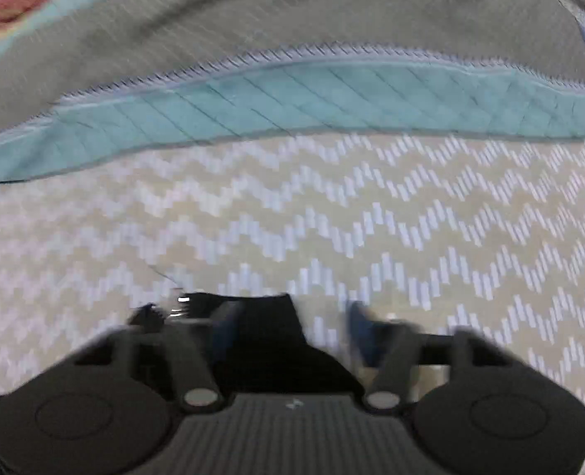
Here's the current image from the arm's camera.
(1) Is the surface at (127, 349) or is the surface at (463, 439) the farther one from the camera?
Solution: The surface at (127, 349)
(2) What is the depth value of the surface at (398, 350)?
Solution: 3.0 inches
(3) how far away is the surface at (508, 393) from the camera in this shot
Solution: 1.8 inches
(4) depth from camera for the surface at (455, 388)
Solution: 2.1 inches
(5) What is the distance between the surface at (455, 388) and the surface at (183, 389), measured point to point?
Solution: 2.2 inches
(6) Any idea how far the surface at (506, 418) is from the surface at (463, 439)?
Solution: 0.5 inches
